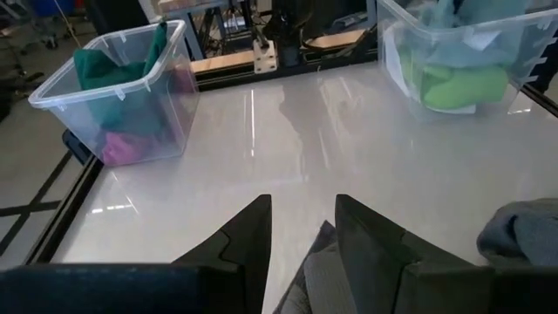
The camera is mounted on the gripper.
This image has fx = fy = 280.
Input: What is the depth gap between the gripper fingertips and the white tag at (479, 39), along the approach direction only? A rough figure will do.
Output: approximately 28cm
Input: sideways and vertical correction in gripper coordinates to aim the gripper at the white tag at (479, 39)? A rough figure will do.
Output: right 24cm / up 8cm
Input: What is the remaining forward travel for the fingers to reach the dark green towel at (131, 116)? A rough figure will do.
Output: approximately 32cm
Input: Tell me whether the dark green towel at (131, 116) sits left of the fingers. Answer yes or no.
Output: yes
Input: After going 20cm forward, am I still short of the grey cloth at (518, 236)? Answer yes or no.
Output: no
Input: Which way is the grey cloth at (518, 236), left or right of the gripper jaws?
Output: right
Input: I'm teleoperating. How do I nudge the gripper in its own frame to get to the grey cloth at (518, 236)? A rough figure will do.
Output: right 17cm / down 7cm / forward 8cm
